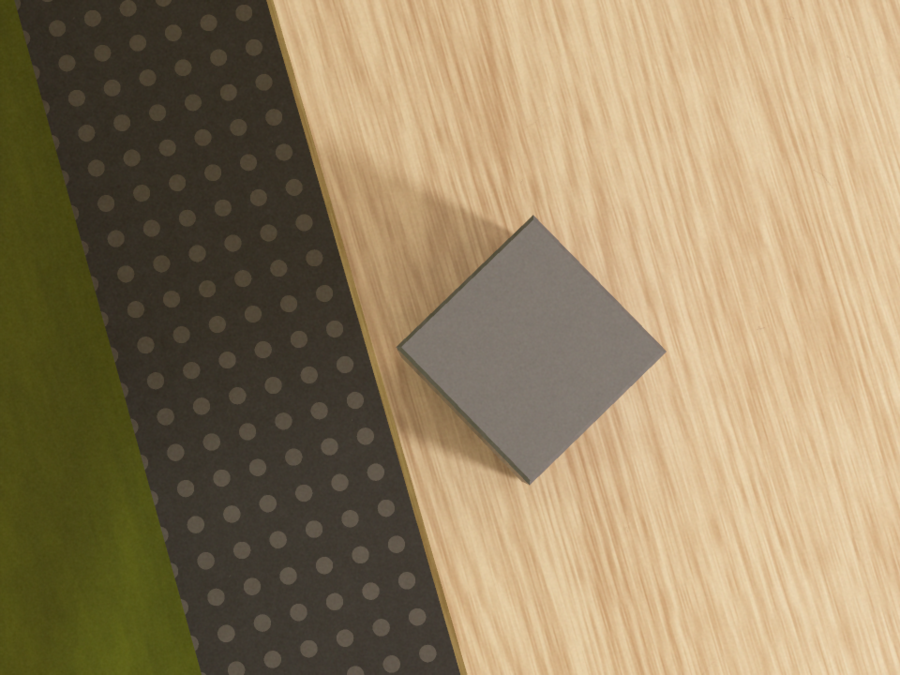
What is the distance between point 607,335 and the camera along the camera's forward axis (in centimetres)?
43.4

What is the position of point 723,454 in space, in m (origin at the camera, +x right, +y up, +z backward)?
(0.081, -0.034, -0.483)

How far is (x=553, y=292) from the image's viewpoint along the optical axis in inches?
17.13

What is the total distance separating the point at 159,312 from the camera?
1206 millimetres

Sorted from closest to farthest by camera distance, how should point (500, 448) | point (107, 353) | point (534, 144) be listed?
point (500, 448)
point (534, 144)
point (107, 353)

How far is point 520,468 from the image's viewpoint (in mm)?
432

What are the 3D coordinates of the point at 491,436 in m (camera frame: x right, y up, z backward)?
(0.011, -0.026, -0.432)

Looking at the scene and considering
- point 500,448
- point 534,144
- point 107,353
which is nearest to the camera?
point 500,448

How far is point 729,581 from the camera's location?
1.577 feet

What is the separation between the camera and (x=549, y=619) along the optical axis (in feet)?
1.574

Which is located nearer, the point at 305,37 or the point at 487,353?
the point at 487,353

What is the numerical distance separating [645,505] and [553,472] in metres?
0.029

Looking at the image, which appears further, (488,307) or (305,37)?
(305,37)

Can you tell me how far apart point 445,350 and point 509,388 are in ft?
0.065

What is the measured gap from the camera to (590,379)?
433 mm

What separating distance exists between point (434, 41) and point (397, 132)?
30 mm

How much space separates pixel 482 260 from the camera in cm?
48.7

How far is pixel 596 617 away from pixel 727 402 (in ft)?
0.243

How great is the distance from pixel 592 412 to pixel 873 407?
0.102 metres

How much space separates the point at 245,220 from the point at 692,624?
30.84 inches

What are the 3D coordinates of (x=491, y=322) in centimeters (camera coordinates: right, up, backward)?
(1.1, 0.4, -43.4)

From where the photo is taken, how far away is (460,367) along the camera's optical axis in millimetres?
434
